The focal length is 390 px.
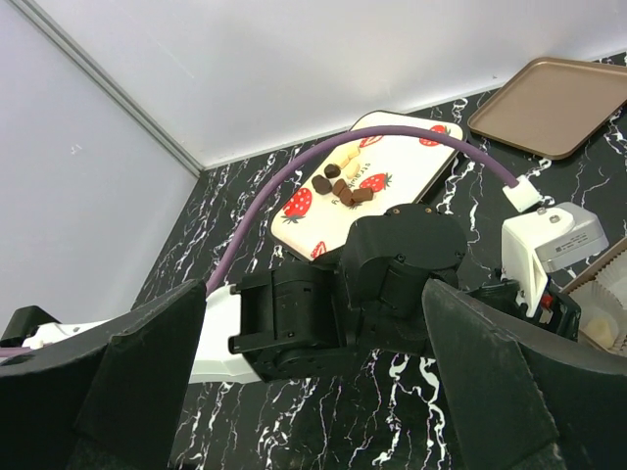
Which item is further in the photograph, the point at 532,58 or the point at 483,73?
the point at 483,73

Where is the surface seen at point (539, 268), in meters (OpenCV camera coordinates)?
(0.141, 0.019, 0.242)

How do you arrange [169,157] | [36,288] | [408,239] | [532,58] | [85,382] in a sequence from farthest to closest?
1. [169,157]
2. [36,288]
3. [532,58]
4. [408,239]
5. [85,382]

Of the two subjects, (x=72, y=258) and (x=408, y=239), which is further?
(x=72, y=258)

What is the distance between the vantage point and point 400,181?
674mm

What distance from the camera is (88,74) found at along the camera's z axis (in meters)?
0.91

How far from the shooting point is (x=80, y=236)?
0.87 meters

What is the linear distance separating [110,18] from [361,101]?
555 millimetres

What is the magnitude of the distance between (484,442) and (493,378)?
0.061ft

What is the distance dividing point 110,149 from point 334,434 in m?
0.85

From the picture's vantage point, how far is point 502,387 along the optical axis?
0.09 m

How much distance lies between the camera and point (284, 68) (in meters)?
0.80

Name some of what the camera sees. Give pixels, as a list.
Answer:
- purple cable [392,130]

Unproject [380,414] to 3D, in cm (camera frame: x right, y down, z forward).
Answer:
(7.7, 21.6, 46.9)

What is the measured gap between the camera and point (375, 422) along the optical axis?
46.6 cm

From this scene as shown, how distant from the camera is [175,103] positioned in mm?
958

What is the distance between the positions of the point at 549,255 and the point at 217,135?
928mm

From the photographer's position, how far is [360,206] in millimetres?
692
